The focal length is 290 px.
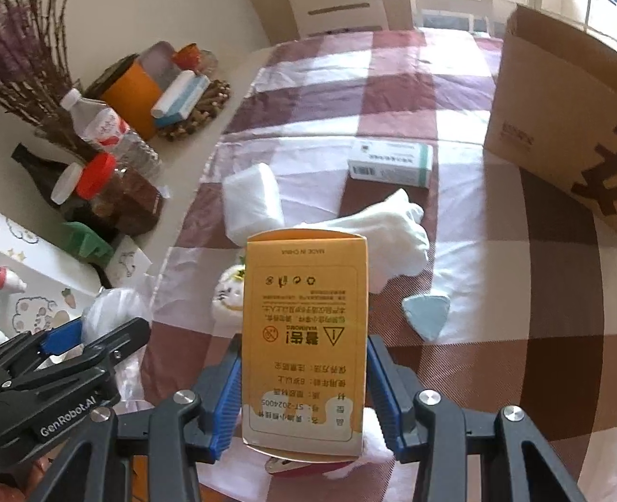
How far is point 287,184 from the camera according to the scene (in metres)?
0.358

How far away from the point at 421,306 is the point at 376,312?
0.047 m

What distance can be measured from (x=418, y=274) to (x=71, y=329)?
0.999 feet

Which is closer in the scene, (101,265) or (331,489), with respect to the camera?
(331,489)

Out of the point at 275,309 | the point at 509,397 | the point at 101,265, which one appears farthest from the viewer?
the point at 101,265

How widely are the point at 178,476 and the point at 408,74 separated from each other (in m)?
0.521

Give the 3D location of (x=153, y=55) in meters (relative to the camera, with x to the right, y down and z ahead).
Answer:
(-0.370, -0.476, 0.520)

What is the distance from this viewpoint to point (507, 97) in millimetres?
220

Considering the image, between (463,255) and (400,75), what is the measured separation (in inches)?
12.48

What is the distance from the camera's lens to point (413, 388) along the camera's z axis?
80 millimetres

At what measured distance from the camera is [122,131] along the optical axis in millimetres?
362

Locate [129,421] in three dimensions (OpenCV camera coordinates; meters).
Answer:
(-0.053, 0.050, 0.064)

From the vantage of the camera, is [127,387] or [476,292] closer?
[127,387]

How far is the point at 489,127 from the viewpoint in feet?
0.891

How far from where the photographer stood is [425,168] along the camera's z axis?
0.915 ft

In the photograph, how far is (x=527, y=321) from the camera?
0.712 feet

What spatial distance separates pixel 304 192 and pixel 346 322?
10.58 inches

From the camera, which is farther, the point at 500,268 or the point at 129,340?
the point at 500,268

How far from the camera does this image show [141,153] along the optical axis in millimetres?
409

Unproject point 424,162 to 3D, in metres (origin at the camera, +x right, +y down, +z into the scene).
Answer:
(0.121, -0.093, 0.282)

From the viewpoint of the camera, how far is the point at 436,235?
0.279 m

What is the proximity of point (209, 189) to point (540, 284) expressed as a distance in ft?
1.400

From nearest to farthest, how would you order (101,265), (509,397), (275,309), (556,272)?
(275,309) < (509,397) < (556,272) < (101,265)
